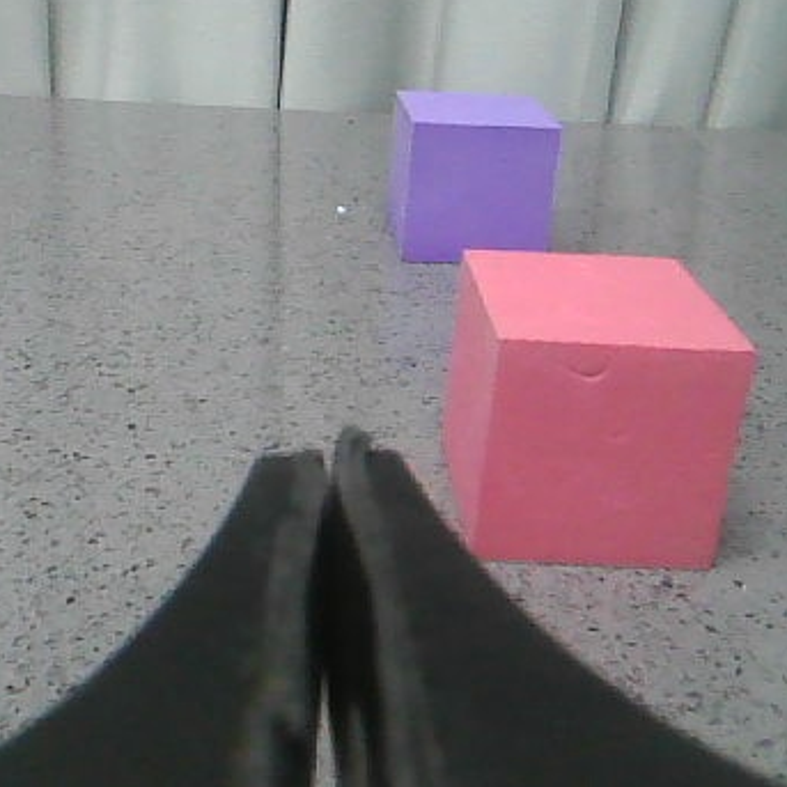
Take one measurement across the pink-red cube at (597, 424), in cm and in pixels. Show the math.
Physical span: about 8.2 cm
Endpoints: (590, 564), (607, 255)
Span in the image = sqrt((607 - 590)^2 + (564 - 255)^2) = 309 px
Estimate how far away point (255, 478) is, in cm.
11.2
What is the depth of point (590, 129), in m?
0.713
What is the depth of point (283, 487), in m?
0.109
